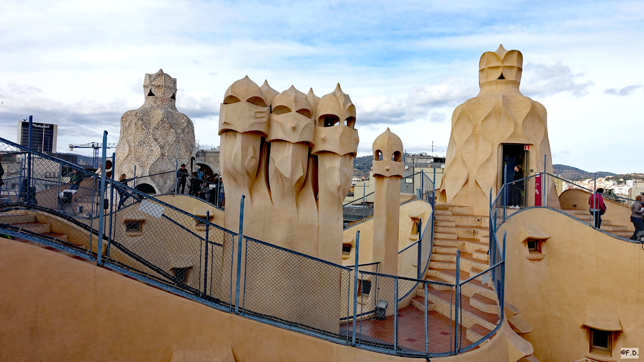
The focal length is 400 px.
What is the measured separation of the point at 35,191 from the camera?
779 centimetres

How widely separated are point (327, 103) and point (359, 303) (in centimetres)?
763

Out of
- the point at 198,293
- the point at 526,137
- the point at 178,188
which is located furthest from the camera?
the point at 178,188

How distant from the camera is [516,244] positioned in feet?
41.0

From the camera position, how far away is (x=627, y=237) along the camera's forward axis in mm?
12719

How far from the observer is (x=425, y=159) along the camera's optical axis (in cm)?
4750

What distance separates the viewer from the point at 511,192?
50.3 feet

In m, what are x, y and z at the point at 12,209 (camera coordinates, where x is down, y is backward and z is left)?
(0.45, -6.31, 4.93)

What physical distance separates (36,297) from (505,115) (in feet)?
52.0

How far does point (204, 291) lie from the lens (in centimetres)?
692

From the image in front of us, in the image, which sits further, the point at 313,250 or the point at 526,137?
the point at 526,137

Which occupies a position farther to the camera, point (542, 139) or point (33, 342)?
point (542, 139)

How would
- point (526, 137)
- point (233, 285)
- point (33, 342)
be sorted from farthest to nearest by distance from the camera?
point (526, 137) → point (233, 285) → point (33, 342)

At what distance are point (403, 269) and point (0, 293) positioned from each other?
405 inches

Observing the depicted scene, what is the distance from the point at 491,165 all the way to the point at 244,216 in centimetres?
1144

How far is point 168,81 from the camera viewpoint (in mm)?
23609

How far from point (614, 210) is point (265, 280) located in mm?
13905

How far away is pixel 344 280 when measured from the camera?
402 inches

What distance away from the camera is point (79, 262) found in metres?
5.52

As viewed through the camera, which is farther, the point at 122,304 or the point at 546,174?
the point at 546,174

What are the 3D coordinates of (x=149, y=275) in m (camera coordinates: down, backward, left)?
(1.58, -6.61, 2.87)

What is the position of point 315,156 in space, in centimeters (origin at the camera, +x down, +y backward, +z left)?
(-57, -917, 14)

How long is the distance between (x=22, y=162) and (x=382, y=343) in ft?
22.8
